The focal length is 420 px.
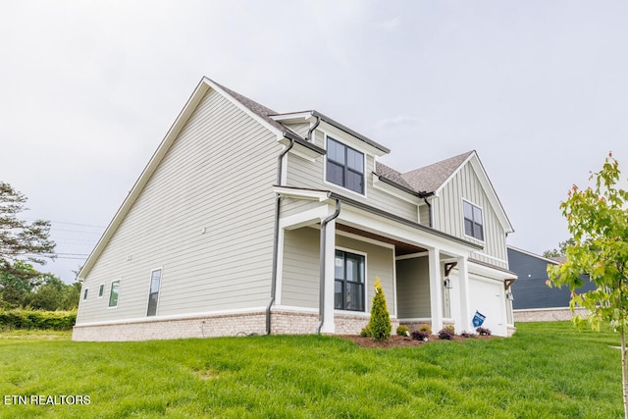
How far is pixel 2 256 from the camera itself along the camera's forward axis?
30.2 meters

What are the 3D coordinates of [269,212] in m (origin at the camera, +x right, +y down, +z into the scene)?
(-1.08, 0.07, 10.10)

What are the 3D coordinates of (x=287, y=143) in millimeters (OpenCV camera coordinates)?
(-644, -1627, 10328)

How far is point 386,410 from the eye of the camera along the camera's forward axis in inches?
185

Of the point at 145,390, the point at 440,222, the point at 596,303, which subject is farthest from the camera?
the point at 440,222

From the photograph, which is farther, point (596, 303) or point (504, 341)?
point (504, 341)

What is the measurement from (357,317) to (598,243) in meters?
7.38

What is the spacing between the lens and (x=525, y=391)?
19.2 feet

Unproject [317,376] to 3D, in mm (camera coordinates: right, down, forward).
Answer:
(44, 2158, 5398)

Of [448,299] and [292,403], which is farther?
[448,299]

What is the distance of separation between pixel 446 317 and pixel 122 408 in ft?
35.0

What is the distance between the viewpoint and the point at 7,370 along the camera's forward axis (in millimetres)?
6676

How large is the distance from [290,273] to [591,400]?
594cm

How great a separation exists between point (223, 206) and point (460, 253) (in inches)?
281

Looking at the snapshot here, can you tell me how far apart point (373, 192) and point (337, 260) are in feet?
9.69

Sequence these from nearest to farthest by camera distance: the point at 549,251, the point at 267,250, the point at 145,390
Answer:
the point at 145,390, the point at 267,250, the point at 549,251

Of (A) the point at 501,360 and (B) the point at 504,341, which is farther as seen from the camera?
(B) the point at 504,341

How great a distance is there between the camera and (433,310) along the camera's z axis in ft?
37.4

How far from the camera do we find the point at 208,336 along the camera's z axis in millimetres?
10633

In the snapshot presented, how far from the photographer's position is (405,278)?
1373cm

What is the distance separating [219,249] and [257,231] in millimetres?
1731

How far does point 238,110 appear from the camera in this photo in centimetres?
1230

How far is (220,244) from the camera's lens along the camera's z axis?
1149 cm
